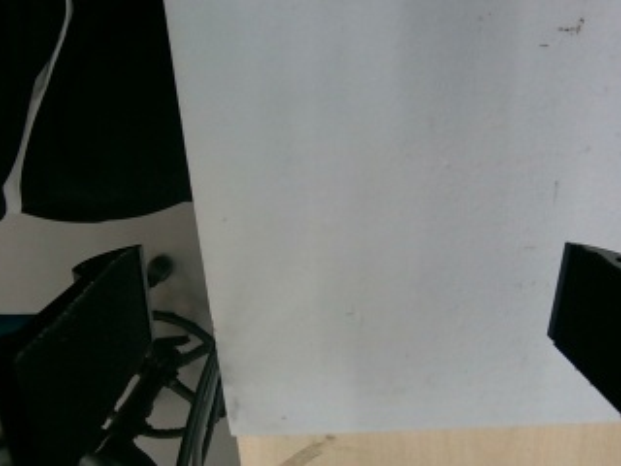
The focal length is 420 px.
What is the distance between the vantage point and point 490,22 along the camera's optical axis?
0.248m

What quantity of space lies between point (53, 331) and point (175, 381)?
0.968 metres

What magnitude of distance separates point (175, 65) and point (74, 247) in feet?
2.924

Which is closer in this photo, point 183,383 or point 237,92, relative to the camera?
point 237,92

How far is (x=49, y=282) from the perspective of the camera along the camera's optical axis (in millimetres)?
1020

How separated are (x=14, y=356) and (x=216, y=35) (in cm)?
24.0

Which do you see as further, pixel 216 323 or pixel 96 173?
pixel 96 173

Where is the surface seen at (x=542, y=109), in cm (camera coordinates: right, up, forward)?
(14.3, 7.6, 26.1)

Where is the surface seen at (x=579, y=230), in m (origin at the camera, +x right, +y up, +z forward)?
(0.178, 0.002, 0.281)

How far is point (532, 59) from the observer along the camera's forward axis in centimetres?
25.3

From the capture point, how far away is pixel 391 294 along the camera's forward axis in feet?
0.968

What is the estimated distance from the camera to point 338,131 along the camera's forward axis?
0.266m

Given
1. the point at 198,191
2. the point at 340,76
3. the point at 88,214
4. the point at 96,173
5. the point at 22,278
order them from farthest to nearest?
the point at 22,278
the point at 88,214
the point at 96,173
the point at 198,191
the point at 340,76

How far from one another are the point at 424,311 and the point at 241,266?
13.2cm

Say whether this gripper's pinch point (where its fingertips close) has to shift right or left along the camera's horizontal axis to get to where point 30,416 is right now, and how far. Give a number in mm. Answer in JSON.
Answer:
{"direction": "left", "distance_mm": 46}

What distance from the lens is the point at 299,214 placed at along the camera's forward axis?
281 millimetres

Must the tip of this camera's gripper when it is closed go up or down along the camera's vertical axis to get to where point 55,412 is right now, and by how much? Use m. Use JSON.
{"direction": "down", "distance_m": 0.019}

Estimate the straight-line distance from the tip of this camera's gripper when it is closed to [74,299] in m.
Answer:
0.063

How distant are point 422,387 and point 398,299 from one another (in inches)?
2.90

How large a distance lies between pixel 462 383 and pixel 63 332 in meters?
0.306

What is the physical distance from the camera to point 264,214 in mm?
281

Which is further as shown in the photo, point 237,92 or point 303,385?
point 303,385

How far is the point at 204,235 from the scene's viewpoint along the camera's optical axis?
0.286m

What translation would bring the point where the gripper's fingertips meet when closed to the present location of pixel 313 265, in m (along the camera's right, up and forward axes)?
(-0.005, -0.014, 0.178)

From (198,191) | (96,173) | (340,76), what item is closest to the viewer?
(340,76)

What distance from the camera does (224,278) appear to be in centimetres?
29.4

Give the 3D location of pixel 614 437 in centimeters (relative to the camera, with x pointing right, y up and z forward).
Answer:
(24.3, -16.4, 33.9)
